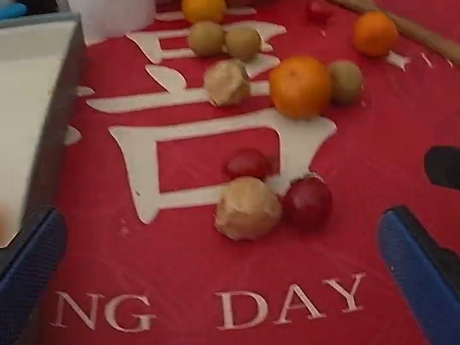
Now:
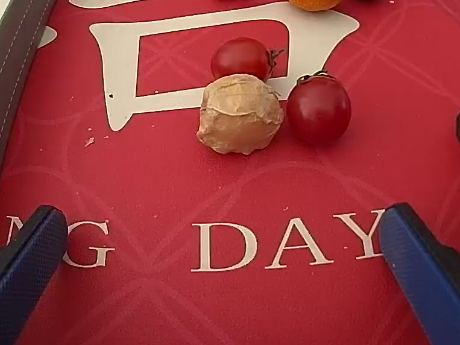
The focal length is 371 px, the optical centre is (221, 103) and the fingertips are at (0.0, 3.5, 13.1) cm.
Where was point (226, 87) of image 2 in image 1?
[239, 191]
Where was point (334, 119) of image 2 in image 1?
[321, 210]
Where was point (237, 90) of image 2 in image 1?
[249, 193]
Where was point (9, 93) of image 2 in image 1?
[48, 187]
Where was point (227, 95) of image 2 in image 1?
[241, 197]
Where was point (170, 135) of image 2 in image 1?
[192, 226]
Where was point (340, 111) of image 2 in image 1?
[325, 204]
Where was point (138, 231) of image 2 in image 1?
[173, 301]
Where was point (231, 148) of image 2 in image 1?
[242, 235]
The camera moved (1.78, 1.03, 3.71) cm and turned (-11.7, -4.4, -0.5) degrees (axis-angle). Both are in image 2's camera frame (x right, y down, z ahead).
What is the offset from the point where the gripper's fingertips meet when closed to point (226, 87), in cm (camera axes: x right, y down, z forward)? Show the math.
Same point in image 1: (239, 191)
Lens distortion: small
With the camera's turn undone = (239, 191) rotated by (11.7, 4.4, 0.5) degrees = (267, 114)
Shift in x = 267 - 226 = 41 px
Pixels from centre = 267 - 221 = 46 px
Depth = (focal length * move right - pixels from centre * move ahead) / shift = (371 * 1.78 - 46 * 3.71) / 41 = (660.38 - 170.66) / 41 = 489.72 / 41 = 11.9 cm
Right of the camera = (x - centre x) * depth / focal length = (226 - 221) * 11.9 / 371 = 0.2 cm
Down from the camera = (y - centre y) * depth / focal length = (87 - 103) * 11.9 / 371 = -0.5 cm
From the fingertips = (right, down, depth) - fingertips = (0.2, -0.5, 11.9) - (0.0, 3.5, 13.1) = (0.2, -4.0, -1.2) cm
If I closed now, would that point be between the fingertips? no
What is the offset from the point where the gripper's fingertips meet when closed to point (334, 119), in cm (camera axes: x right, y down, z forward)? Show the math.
Same point in image 1: (321, 210)
Lens distortion: too large to triangulate
Estimated depth: about 12.0 cm
Right of the camera = (x - centre x) * depth / focal length = (334 - 221) * 12.0 / 371 = 3.7 cm
Down from the camera = (y - centre y) * depth / focal length = (119 - 103) * 12.0 / 371 = 0.5 cm
From the fingertips = (right, down, depth) - fingertips = (3.7, 0.5, 12.0) - (0.0, 3.5, 13.1) = (3.7, -3.0, -1.1) cm
If I closed now, would that point be between the fingertips? no
